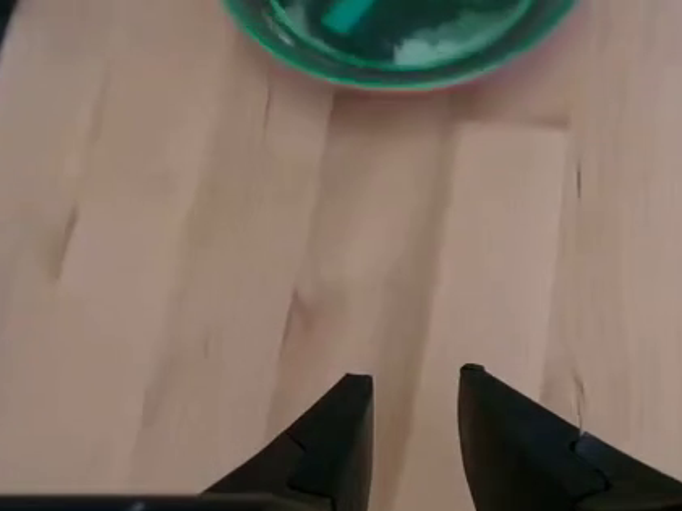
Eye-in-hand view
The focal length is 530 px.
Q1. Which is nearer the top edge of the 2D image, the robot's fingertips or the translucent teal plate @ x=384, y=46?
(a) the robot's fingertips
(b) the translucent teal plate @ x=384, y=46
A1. b

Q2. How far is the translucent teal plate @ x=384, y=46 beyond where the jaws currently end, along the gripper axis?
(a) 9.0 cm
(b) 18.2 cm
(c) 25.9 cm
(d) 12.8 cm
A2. d

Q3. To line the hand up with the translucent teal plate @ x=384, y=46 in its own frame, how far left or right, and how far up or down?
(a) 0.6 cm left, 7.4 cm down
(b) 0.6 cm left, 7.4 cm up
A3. b

